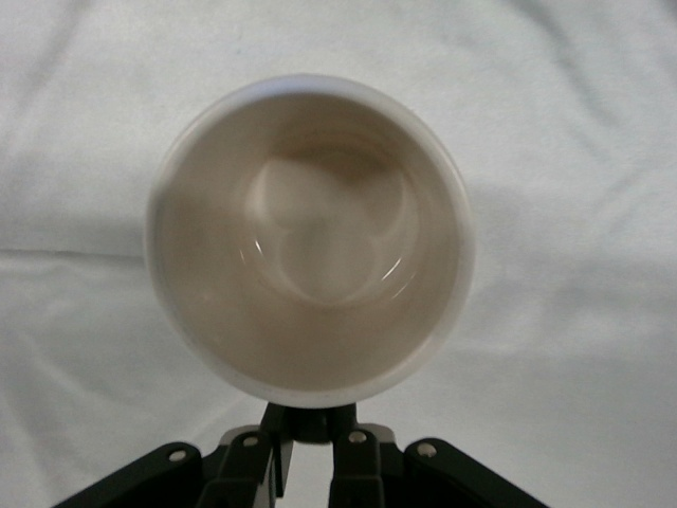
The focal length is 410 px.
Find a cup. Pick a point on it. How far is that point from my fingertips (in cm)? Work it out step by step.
Where the fingertips would meet: at (313, 404), depth ≈ 16.4 cm
Cup: at (309, 232), depth ≈ 19.2 cm
Forward = object depth - fingertip depth = 19.2 - 16.4 = 2.8 cm
Right of the fingertips ≈ -0.4 cm
Down from the fingertips ≈ -7.1 cm
Total distance = √(forward² + right² + down²) = √(2.8² + (-0.4)² + (-7.1)²) = 7.6 cm
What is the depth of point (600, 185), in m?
0.252
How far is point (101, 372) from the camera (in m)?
0.294
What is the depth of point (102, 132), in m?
0.270
